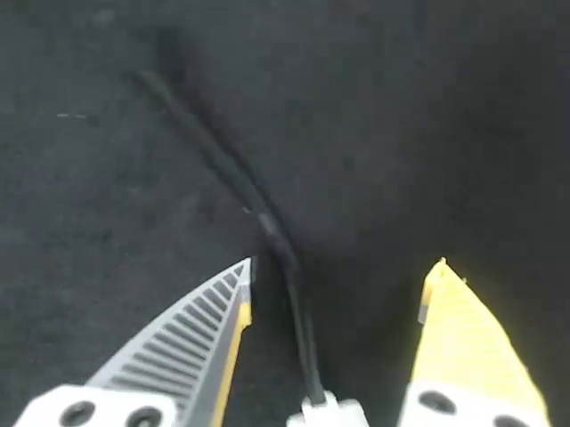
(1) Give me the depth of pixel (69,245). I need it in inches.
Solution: 4.9 in from the camera.
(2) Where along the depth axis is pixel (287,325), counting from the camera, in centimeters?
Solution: Estimated at 13.6 cm.
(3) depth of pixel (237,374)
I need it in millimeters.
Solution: It's roughly 138 mm from the lens.
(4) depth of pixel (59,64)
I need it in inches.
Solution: Roughly 4.5 in.
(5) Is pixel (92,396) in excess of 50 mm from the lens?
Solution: yes
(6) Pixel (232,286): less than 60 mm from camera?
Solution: no
